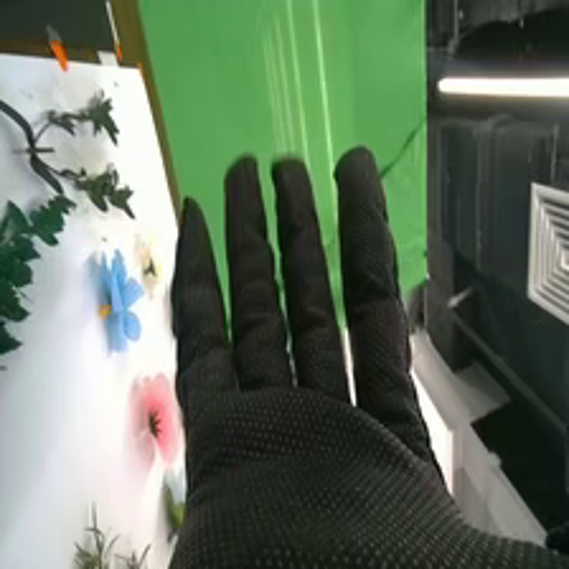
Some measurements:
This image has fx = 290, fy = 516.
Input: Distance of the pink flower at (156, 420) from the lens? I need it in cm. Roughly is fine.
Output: 28 cm
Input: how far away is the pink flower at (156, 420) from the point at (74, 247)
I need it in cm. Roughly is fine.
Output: 11 cm
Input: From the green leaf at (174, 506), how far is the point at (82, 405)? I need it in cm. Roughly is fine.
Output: 13 cm
